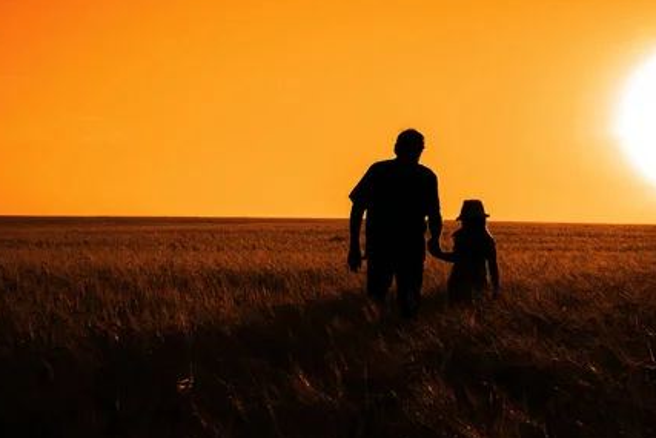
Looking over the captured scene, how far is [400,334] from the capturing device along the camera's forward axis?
6.56 m

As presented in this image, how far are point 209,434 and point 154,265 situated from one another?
12105 millimetres

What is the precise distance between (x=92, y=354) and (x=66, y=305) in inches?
120

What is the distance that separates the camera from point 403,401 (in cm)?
487

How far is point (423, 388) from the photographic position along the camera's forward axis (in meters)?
5.06

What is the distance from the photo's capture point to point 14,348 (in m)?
6.55

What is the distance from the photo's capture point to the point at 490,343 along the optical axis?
6.45m

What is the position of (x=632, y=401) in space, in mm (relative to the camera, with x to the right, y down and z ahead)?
(1827, 1100, 4605)

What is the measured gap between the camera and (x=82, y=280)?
12.3 metres

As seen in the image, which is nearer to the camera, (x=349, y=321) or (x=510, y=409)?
(x=510, y=409)

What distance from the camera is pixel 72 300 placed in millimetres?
9771

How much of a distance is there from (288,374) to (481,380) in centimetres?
138

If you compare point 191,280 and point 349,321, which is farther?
point 191,280

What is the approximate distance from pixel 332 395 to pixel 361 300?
421 centimetres

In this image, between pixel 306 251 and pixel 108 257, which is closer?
pixel 108 257

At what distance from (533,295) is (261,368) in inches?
171

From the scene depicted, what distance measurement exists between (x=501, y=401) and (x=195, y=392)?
2003 mm

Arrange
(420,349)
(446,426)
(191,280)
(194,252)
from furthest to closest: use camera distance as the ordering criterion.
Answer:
(194,252) → (191,280) → (420,349) → (446,426)

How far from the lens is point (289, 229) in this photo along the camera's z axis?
61.2 m

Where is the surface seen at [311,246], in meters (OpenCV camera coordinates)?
(-0.64, 1.06, 29.86)

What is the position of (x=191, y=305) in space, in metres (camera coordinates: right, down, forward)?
(-1.53, 0.96, 8.83)

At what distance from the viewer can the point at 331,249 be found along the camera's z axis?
27.1 meters

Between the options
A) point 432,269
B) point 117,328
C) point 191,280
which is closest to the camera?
point 117,328
